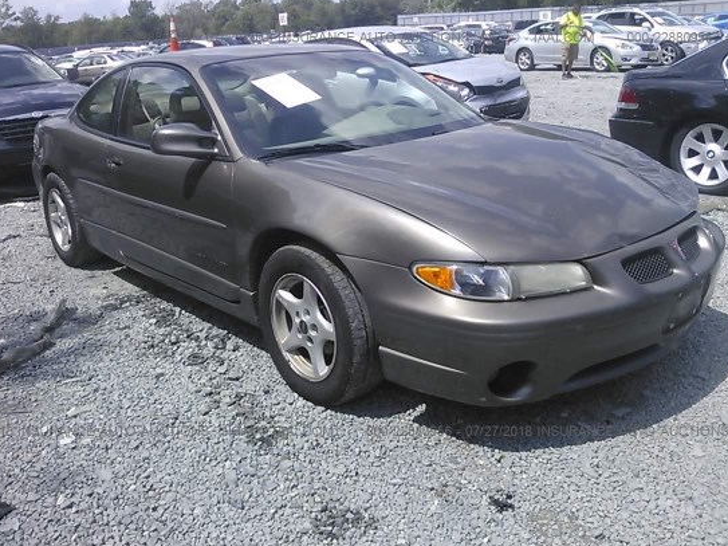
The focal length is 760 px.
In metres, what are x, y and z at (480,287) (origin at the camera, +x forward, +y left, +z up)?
(2.75, -0.42, -0.05)

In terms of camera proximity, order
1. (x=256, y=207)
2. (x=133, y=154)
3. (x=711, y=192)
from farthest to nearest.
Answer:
(x=711, y=192), (x=133, y=154), (x=256, y=207)

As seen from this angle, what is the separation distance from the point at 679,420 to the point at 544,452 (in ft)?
1.96

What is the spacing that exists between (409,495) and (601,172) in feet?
5.60

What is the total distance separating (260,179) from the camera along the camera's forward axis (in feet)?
11.3

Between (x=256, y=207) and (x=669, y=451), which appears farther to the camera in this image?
(x=256, y=207)

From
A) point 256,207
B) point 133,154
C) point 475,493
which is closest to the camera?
point 475,493

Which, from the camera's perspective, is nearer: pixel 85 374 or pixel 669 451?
pixel 669 451

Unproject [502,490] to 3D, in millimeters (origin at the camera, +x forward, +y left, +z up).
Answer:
(2715, -494, -778)

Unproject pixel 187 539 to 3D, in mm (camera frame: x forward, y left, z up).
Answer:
(2542, 596, -898)

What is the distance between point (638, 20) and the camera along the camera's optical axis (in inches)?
891

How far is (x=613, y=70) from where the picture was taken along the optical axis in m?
18.9

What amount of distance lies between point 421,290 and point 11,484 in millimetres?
1752

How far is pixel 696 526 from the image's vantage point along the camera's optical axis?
246 centimetres

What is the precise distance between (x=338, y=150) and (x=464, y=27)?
153ft

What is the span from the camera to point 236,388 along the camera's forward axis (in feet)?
11.7

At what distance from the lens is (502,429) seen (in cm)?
308

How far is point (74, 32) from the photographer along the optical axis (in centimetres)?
7227

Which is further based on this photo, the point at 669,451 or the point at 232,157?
the point at 232,157

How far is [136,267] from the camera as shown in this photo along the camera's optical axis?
4545 mm

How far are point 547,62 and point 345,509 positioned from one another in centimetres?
2031

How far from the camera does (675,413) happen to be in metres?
3.10

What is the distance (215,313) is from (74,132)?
5.46 feet
